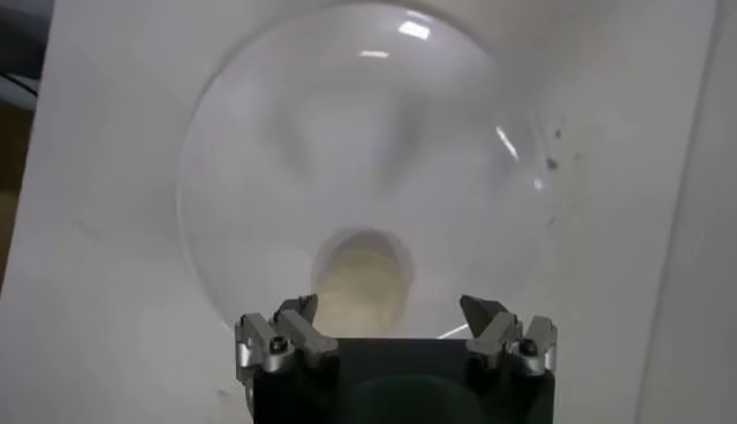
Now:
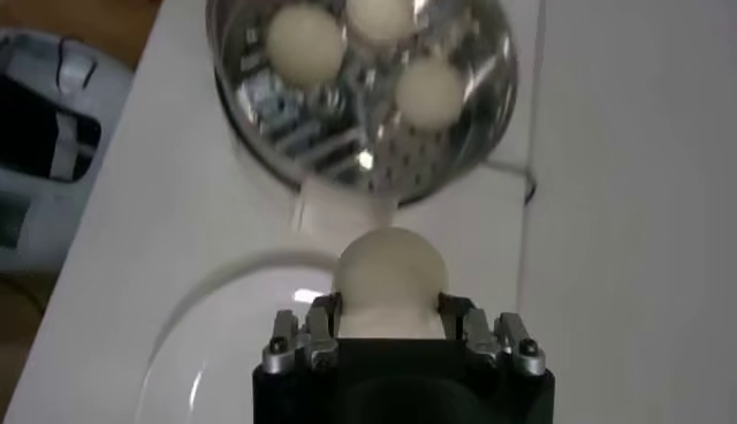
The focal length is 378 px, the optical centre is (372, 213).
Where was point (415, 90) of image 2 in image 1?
out of view
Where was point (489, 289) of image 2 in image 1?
[647, 90]
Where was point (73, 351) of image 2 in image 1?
[91, 124]
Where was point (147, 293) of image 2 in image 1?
[177, 54]
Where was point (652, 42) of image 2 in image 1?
out of view
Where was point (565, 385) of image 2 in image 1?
out of view
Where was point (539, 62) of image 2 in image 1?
out of view
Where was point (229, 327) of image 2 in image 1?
[289, 106]
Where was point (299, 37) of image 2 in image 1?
out of view
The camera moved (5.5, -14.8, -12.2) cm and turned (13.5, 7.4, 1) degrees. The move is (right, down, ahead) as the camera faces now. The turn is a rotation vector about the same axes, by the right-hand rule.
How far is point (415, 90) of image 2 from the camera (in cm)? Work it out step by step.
Same point in image 1: out of view, so can't triangulate
Depth by eye ≈ 39.4 cm
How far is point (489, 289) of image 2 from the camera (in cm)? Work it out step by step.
Same point in image 1: (647, 90)
Lens distortion: small
With the camera's turn undone = (647, 90) rotated by (-13.5, -7.4, -1) degrees = (567, 185)
Parallax in y = 185 - 289 = -104 px
Pixels from centre = 185 - 213 = -28 px
Depth = (focal length · move down - pixels from centre · move ahead) / parallax = (378 · (-14.8) - (-28) · (-12.2)) / (-104) = (-5594.4 - 341.6) / (-104) = -5936 / (-104) = 57.1 cm
